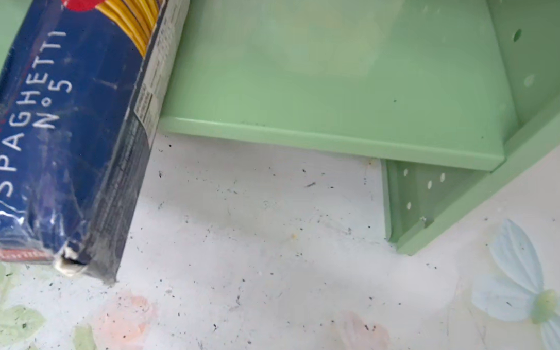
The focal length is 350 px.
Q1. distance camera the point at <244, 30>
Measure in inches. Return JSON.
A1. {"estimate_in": 8.5}

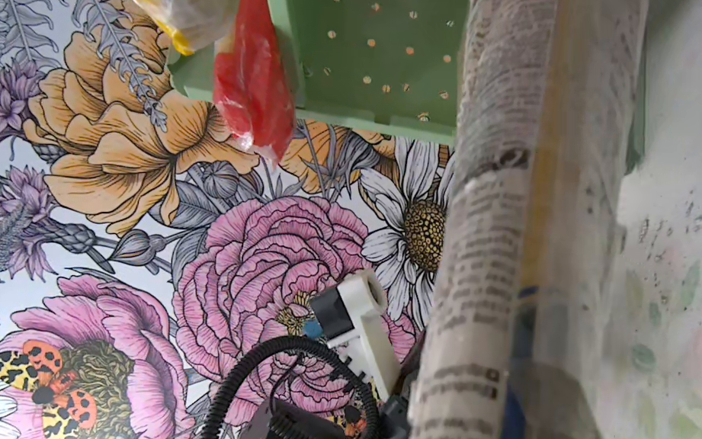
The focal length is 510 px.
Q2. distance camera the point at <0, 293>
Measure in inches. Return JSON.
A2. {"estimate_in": 32.5}

